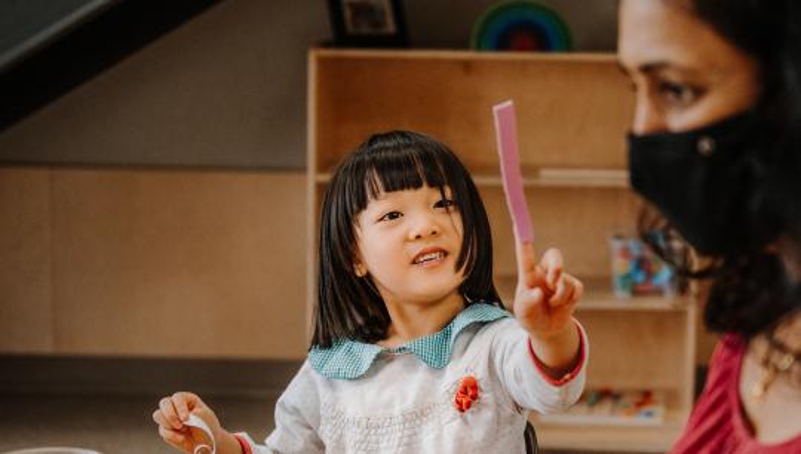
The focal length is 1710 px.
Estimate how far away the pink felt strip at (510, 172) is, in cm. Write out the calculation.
Edge pixels: (502, 102), (523, 243)
Physical size ≈ 11.0 cm
Size in pixels = √((523 - 502)² + (243 - 102)²) = 143 px
Distance from the camera = focal length × physical size / size in pixels = 1710 × 11.0 / 143 = 131.5 cm
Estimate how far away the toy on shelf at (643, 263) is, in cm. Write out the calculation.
Edge pixels: (611, 273), (674, 273)
Physical size ≈ 12.7 cm
Size in pixels = 674 - 611 = 63 px
Distance from the camera = focal length × physical size / size in pixels = 1710 × 12.7 / 63 = 344.7 cm
